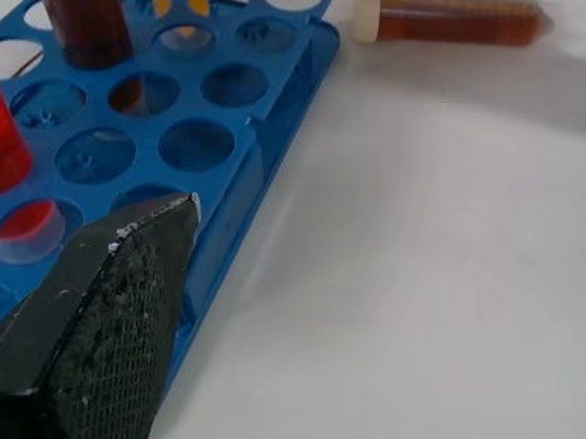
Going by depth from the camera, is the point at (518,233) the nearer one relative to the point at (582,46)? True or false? true
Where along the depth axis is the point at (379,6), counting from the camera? Somewhere near 30.4 cm.
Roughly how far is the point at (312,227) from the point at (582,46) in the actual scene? That's roughly 20.8 cm.
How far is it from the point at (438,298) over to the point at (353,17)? The distance is about 16.3 cm.
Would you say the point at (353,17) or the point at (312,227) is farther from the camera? The point at (353,17) sits farther back.
